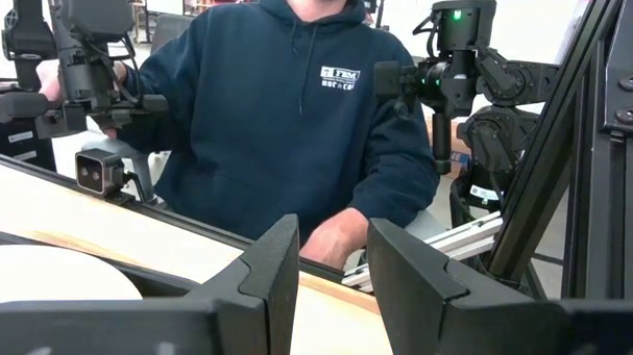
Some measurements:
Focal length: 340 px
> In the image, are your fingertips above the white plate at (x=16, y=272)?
Yes.
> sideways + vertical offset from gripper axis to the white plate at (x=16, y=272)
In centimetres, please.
Left 24.9 centimeters, down 11.9 centimeters.
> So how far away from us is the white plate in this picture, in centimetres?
27.7 centimeters.
